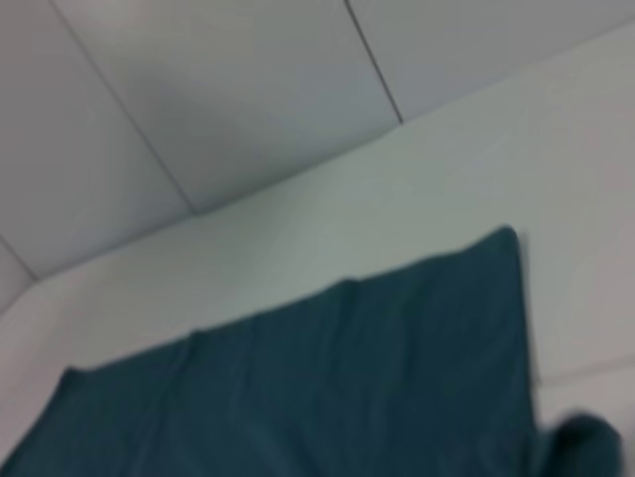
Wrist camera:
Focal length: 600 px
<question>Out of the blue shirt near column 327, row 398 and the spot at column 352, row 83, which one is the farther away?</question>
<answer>spot at column 352, row 83</answer>
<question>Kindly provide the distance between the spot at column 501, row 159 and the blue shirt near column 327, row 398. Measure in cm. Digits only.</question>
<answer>33.6</answer>
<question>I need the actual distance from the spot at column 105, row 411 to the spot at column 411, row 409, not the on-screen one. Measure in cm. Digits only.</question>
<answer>34.4</answer>
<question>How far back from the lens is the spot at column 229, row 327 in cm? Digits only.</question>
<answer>61.8</answer>
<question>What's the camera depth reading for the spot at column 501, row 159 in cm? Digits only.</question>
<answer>63.7</answer>
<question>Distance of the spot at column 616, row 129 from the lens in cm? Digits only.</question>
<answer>56.8</answer>
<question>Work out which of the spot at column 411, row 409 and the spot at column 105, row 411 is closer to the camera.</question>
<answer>spot at column 411, row 409</answer>
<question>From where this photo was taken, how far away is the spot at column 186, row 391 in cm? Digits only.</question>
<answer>55.4</answer>
